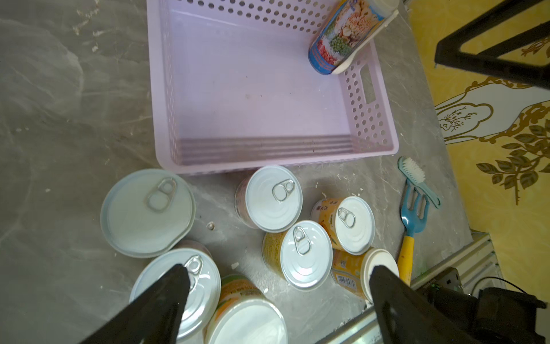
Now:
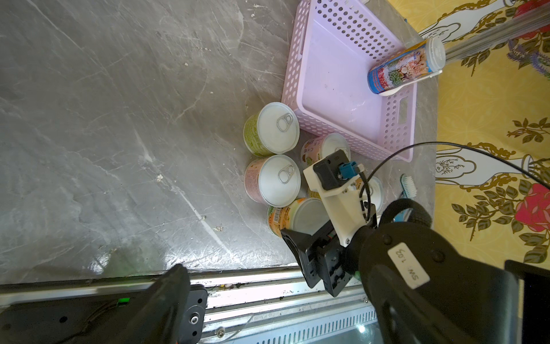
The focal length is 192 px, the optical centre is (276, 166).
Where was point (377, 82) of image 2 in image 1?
[322, 60]
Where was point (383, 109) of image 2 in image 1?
[344, 89]
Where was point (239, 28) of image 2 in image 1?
[75, 76]
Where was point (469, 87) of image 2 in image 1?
[450, 14]
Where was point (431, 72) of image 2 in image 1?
[384, 18]
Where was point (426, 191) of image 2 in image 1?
[438, 162]
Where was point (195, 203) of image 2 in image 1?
out of view
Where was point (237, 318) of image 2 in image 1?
out of view
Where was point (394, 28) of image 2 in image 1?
out of view
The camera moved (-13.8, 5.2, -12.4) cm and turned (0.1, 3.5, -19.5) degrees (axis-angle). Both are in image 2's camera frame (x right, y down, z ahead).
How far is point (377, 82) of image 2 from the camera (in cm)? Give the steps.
In image 1: (322, 60)
Lens distortion: small, but non-square pixels can throw off triangulation
Depth by eye: about 49.3 cm
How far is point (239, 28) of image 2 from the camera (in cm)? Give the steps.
In image 1: (75, 76)
Lens distortion: small, but non-square pixels can throw off triangulation
Depth by eye: about 33.5 cm
